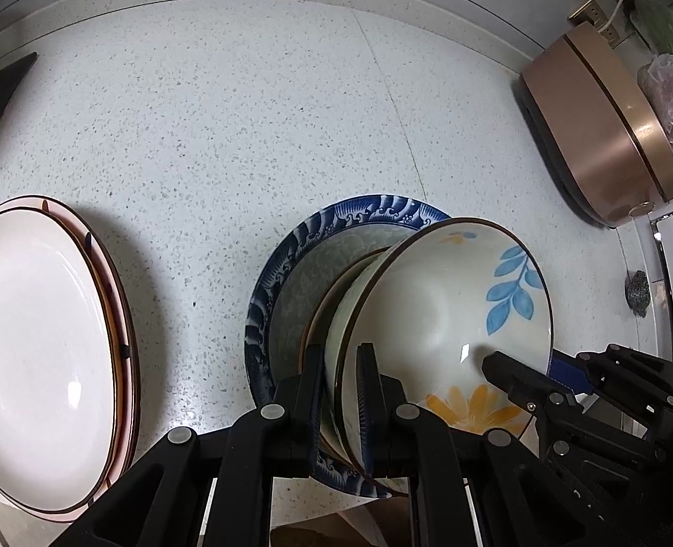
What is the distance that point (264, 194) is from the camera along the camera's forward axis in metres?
0.192

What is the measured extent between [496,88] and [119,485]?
0.531m

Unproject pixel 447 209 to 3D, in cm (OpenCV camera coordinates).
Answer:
(9.2, -5.3, 23.9)

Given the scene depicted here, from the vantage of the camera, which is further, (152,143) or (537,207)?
(537,207)

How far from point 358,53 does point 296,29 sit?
2.89 inches

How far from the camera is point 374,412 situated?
3.04 inches

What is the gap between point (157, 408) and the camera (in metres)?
0.138

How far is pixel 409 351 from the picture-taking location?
15.6 centimetres

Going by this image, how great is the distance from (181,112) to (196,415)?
20.9 cm

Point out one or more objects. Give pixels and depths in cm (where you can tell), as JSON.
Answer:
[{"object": "pale speckled stone counter", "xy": [238, 132], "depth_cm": 19.7}, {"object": "round blue wave-patterned plate", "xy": [262, 299], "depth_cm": 12.6}, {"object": "rose-gold appliance", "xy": [601, 142]}]

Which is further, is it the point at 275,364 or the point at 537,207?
the point at 537,207

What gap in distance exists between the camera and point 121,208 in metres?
0.157

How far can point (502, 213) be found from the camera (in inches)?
10.44

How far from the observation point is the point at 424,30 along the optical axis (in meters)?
0.334

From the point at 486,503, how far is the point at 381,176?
217 mm

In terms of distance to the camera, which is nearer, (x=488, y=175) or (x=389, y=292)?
(x=389, y=292)

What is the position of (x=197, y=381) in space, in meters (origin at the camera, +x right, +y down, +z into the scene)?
(-0.078, 0.060, 0.151)

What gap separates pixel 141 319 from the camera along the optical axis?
0.148 metres
